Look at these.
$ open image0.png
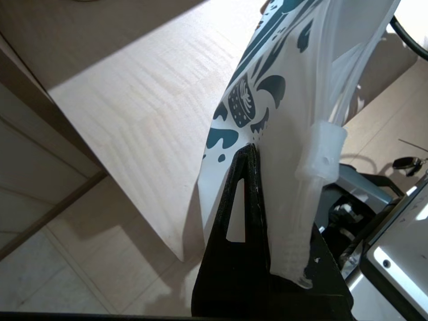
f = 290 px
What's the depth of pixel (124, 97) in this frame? around 11.5 inches
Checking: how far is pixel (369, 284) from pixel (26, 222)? around 37.3 inches
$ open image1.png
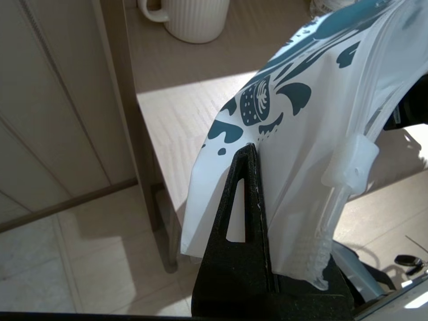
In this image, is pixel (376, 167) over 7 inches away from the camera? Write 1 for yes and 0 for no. 1
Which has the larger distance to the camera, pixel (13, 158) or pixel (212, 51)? pixel (13, 158)
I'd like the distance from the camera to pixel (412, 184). around 52.0 inches
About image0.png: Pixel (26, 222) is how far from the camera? around 35.8 inches
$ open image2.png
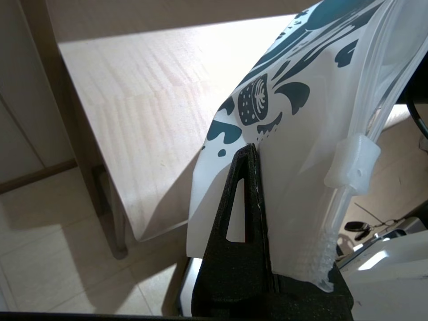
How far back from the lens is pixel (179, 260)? around 39.6 inches
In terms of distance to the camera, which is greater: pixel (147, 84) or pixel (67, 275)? pixel (67, 275)
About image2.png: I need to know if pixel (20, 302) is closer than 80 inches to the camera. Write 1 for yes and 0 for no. 1
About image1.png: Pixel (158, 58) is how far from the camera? around 15.5 inches
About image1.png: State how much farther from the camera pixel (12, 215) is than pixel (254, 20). around 19.0 inches
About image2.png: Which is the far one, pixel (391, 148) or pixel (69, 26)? pixel (391, 148)
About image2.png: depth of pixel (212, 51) around 14.0 inches
